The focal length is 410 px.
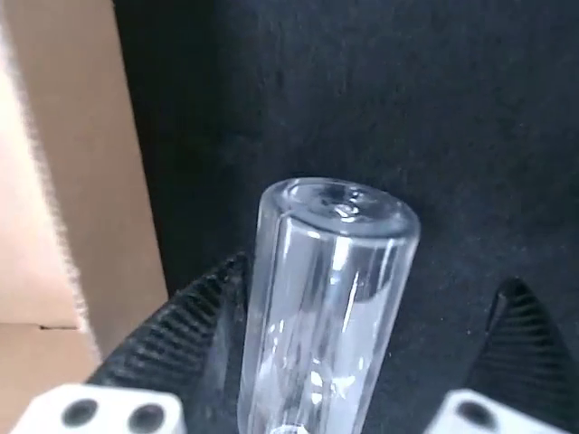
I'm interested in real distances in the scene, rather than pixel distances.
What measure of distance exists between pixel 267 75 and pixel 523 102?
0.237 feet

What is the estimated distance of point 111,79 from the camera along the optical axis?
0.352ft

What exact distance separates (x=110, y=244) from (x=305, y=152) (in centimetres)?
6.2

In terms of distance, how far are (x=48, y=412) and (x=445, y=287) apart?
0.118 m

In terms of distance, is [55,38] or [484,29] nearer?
[55,38]

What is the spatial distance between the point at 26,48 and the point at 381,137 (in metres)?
0.091

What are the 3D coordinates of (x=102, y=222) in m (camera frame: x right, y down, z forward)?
(-0.044, 0.002, 0.100)

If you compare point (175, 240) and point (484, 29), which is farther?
point (175, 240)

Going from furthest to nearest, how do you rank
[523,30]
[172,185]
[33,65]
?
[172,185] → [523,30] → [33,65]

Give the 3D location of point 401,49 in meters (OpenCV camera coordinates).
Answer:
(0.031, -0.044, 0.110)

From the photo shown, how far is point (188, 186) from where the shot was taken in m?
0.138

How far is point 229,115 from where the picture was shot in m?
0.126

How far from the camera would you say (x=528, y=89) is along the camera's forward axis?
4.38 inches

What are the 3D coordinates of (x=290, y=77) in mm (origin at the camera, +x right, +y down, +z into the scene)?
(2, -39, 116)

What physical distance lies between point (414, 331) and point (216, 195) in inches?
3.47

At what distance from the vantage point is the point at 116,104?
0.110 metres

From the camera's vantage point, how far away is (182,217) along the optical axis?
14.3cm

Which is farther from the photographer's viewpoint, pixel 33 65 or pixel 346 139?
pixel 346 139

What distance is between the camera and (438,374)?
0.161m

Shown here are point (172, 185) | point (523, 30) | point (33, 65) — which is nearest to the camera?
point (33, 65)

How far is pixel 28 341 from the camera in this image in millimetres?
155

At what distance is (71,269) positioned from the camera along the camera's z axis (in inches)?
3.42

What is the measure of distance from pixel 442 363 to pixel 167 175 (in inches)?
4.87
